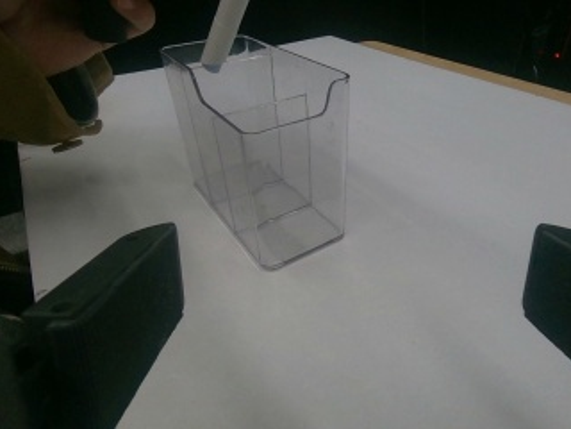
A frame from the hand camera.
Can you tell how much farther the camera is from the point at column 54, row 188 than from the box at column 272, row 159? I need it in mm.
136
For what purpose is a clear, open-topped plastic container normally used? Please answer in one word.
Storage
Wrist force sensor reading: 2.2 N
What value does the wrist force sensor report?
The wrist force sensor reports 2.2 N.
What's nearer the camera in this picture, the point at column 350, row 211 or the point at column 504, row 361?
point at column 504, row 361
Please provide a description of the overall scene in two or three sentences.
A transparent plastic container with an open top and a cut-out rim stands on a pale, flat surface. At the upper left, part of a hand is visible near a dark and tan mechanical item, and a slender white object extends over the container. Two dark gripper jaws appear at the left and right edges, and the background is dark.
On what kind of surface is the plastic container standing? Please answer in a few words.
A flat white surface
